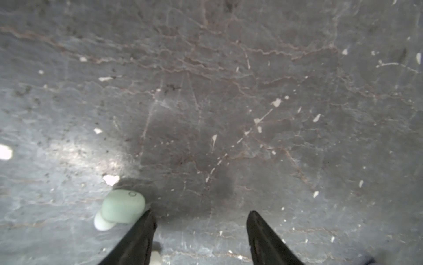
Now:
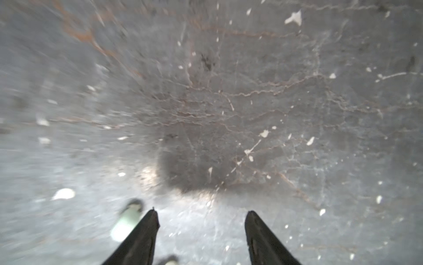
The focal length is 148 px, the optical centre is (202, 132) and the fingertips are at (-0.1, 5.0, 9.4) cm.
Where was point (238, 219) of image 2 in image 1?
[236, 199]
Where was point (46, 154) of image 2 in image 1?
out of view
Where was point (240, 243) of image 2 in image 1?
[236, 227]
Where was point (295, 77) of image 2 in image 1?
[313, 44]
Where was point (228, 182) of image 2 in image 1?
[232, 154]
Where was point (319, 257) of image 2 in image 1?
[306, 241]
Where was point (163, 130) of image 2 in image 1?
[163, 77]
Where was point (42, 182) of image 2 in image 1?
out of view
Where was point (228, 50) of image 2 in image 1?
out of view
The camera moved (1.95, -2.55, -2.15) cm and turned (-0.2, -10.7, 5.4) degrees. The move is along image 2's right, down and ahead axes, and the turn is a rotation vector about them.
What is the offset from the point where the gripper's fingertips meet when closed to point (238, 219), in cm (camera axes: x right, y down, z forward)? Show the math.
Match in image 1: (236, 199)
Lens distortion: small
With the camera's turn undone = (236, 199) rotated by (0.2, 10.7, -5.4) degrees = (273, 198)
Shift in x = 273 - 238 = 35 px
Pixels from centre = 273 - 202 = 71 px
Depth = (focal length * move right - pixels from centre * move ahead) / shift = (148 * 1.95 - 71 * (-2.15)) / 35 = (288.6 - (-152.65)) / 35 = 441.25 / 35 = 12.6 cm
Right of the camera: about 3.0 cm
Down from the camera: about 6.9 cm
From the fingertips = (right, down, depth) - fingertips = (3.0, 6.9, 12.6) - (-0.1, 5.0, 9.4) = (3.1, 1.9, 3.2) cm
Is that point where the fingertips would close? no
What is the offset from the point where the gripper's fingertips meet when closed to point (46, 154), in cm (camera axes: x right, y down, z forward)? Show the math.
Match in image 1: out of view, so can't triangulate
Depth by eye: about 10.5 cm
Right of the camera: about -11.1 cm
Down from the camera: about 1.4 cm
From the fingertips = (right, down, depth) - fingertips = (-11.1, 1.4, 10.5) - (-0.1, 5.0, 9.4) = (-11.0, -3.6, 1.1) cm
Is that point where the fingertips would close? no
